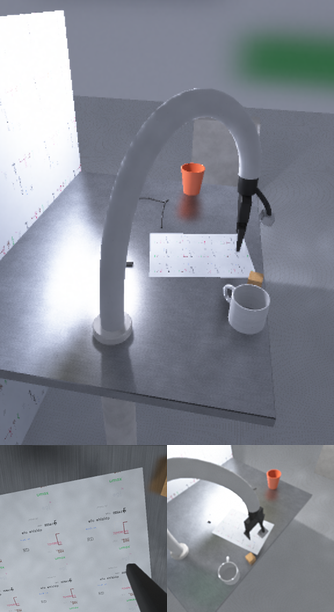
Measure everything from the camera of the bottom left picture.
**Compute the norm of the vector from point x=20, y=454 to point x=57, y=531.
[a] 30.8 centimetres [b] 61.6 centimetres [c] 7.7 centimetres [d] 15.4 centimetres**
c

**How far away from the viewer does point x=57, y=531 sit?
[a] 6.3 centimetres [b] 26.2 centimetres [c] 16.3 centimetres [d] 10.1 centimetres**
c

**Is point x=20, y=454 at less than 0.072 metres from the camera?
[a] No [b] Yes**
a

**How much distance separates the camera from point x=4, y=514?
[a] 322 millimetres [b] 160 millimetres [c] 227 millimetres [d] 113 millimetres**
b

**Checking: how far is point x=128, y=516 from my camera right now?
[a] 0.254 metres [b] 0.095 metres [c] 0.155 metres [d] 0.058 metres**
c

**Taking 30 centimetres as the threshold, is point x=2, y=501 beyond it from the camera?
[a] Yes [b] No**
b

